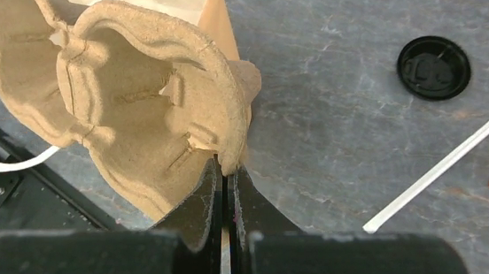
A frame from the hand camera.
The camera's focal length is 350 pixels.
Does a 56 millimetres opening suffice to grasp the loose black lid across its width?
no
Work out how far the loose black lid is from the camera's viewpoint. Give it in mm.
462 millimetres
Please compute the straight-line distance between the white straw located at column 441, row 168 and the loose black lid located at column 433, row 67. Give it in mm.
135 millimetres
Need depth of the white straw from the camera. Give it in mm.
430 millimetres
